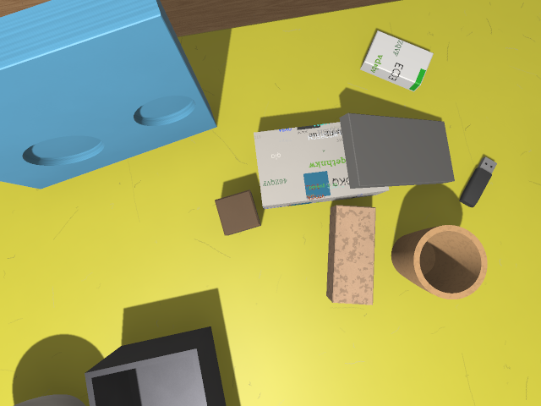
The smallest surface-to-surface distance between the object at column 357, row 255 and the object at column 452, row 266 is 2 cm.
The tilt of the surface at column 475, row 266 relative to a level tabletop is 87°.
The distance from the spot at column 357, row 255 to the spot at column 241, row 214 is 10 cm.
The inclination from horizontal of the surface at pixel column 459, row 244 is 85°.
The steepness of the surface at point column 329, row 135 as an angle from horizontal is 0°.
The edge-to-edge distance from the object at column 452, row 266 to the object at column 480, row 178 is 4 cm.
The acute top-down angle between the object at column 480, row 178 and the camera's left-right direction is 59°.
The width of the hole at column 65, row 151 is 5 cm.
